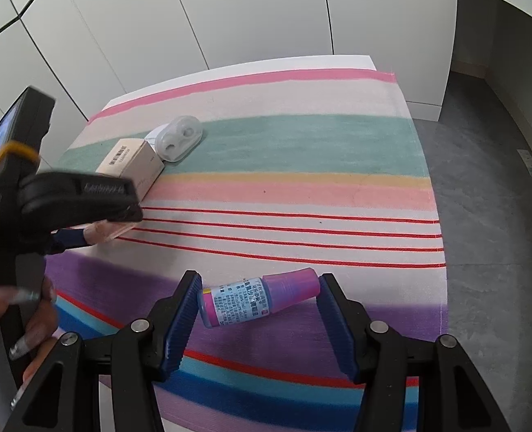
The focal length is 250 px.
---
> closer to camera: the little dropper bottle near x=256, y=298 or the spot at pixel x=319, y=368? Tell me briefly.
Should be the little dropper bottle near x=256, y=298.
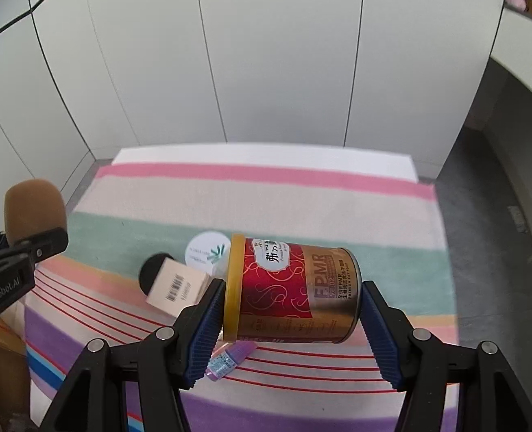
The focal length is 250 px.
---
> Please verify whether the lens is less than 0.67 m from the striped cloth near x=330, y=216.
yep
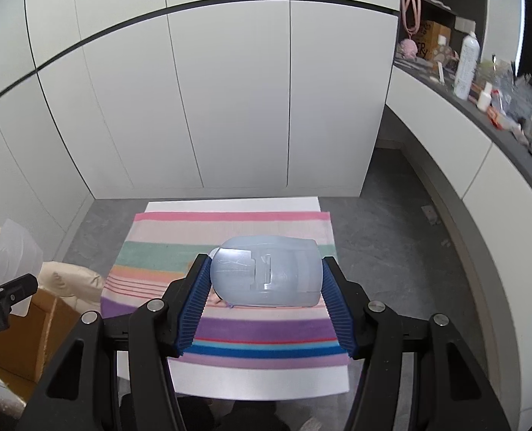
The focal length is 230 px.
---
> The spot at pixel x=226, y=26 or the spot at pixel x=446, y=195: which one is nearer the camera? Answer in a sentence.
That's the spot at pixel x=226, y=26.
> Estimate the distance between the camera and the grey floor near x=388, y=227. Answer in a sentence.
It's 1.172 m away.
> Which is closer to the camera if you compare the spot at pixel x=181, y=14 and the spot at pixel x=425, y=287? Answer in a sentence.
The spot at pixel x=181, y=14 is nearer the lens.
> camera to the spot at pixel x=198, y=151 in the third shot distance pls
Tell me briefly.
About 1.105 m.
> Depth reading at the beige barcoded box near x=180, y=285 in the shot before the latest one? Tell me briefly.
Roughly 0.221 m from the viewpoint.
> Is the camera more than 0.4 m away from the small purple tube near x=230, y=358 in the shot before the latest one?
nope
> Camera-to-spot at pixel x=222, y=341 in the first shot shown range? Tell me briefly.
Depth: 0.154 m.
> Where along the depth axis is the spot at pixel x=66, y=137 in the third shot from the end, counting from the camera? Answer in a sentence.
It's roughly 1.031 m from the lens.
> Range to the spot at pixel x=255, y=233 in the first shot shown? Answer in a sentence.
The camera is 0.193 m from the spot at pixel x=255, y=233 in the first shot shown.
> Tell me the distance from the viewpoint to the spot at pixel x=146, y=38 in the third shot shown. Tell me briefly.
Roughly 0.651 m from the viewpoint.
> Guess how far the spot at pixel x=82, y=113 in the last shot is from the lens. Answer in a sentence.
I'd say 0.880 m.
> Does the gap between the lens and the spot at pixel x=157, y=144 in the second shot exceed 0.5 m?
yep
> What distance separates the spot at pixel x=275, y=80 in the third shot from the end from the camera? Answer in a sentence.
That's 0.311 m.
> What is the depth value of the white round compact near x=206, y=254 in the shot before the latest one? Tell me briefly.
Maybe 0.271 m.
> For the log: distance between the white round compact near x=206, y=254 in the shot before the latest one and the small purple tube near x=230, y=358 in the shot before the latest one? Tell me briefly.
roughly 0.115 m
